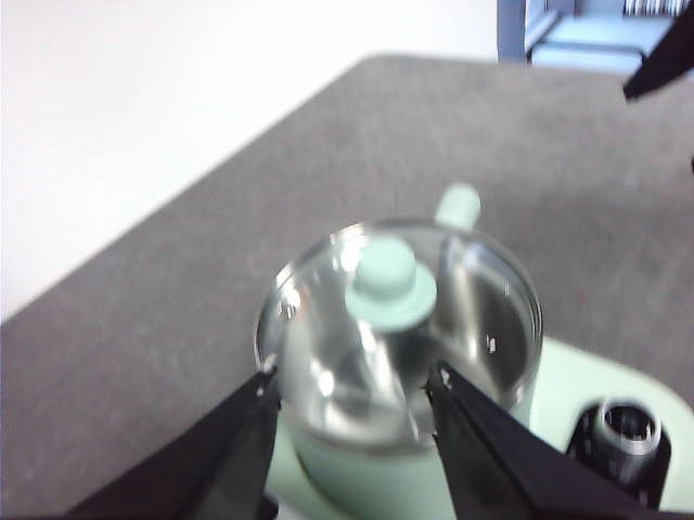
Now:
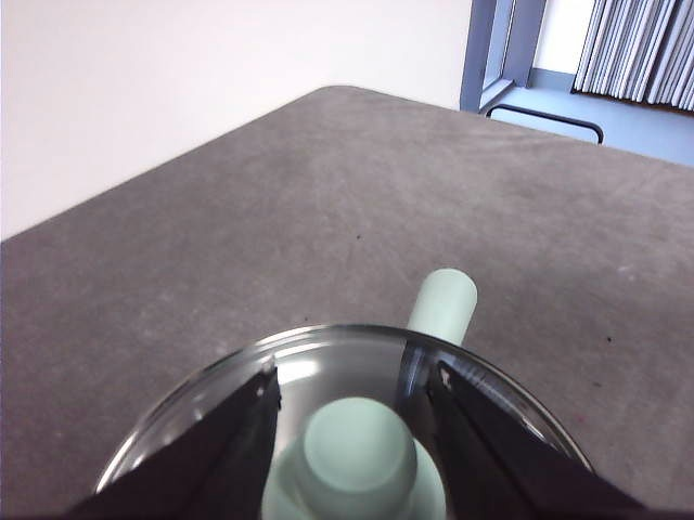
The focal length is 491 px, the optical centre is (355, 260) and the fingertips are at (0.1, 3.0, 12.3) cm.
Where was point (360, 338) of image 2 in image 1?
[393, 231]
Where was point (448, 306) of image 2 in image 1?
[458, 211]
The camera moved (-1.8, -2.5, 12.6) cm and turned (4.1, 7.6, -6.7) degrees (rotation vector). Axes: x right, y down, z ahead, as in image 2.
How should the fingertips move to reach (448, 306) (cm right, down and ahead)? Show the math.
Same point in image 1: (458, 211)
Lens distortion: small
Corrected for the turn = (458, 211) rotated by (-4.1, -7.6, 6.7) degrees = (394, 255)
Shift in x = 394 − 448 = -54 px
Pixels from centre = 394 − 355 = 39 px
Depth = (focal length × move right − pixels from centre × move ahead) / shift = (491 × (-1.8) − 39 × 12.6) / (-54) = (-883.8 − 491.4) / (-54) = -1375.2 / (-54) = 25.5 cm
Right of the camera = (x − centre x) × depth / focal length = (448 − 355) × 25.5 / 491 = 4.8 cm
Down from the camera = (y − centre y) × depth / focal length = (306 − 260) × 25.5 / 491 = 2.4 cm
Offset = (right, down, depth) − fingertips = (4.8, 2.4, 25.5) − (0.1, 3.0, 12.3) = (4.7, -0.6, 13.2) cm
Between the fingers? no
